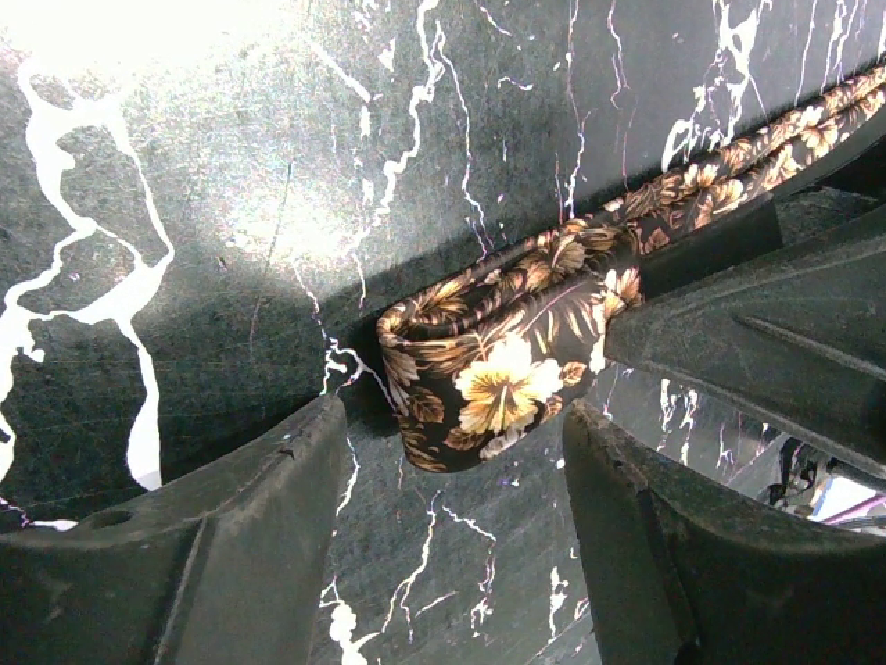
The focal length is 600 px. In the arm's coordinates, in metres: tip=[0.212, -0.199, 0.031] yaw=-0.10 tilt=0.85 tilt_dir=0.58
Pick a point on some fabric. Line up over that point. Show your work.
Fabric: at (490, 342)
Where the gripper would land: (450, 408)
Error right in the image ≈ 0.006 m
Error up in the image ≈ 0.020 m
Image right, in the arm's axes = (cos(yaw), sin(yaw)) = (cos(-0.10), sin(-0.10)) = (0.995, -0.100)
Image up, in the arm's axes = (-sin(yaw), cos(yaw)) = (0.100, 0.995)
Move = error right × image right + error up × image up = 0.006 × (0.995, -0.100) + 0.020 × (0.100, 0.995) = (0.008, 0.019) m
Target = tip + move = (0.212, -0.199) + (0.008, 0.019) = (0.220, -0.180) m
Length of the move = √(0.008² + 0.019²) = 0.021 m
Already lined up (within 0.02 m)? 0.021 ≥ 0.02, so no
